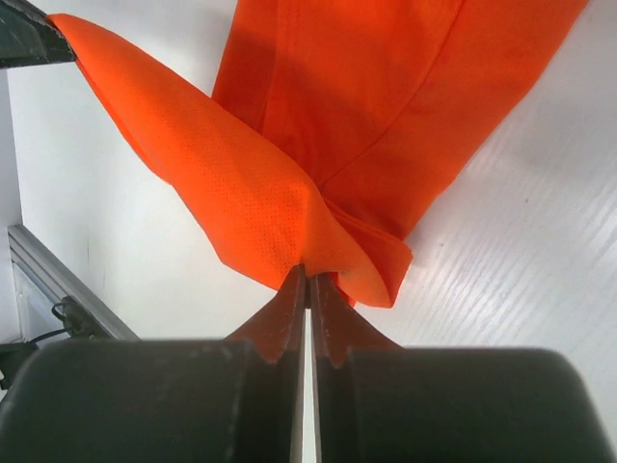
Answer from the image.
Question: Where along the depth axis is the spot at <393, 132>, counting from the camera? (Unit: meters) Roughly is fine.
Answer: 0.22 meters from the camera.

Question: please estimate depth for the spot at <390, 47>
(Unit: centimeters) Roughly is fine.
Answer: Its depth is about 21 centimeters.

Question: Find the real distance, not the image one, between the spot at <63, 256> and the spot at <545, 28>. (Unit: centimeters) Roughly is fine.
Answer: It's about 65 centimeters.

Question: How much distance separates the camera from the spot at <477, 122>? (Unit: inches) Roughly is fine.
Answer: The spot at <477, 122> sits about 8 inches away.

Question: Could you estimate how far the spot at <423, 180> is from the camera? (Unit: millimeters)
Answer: Estimated at 221 millimeters.

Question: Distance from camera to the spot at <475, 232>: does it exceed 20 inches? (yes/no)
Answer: No

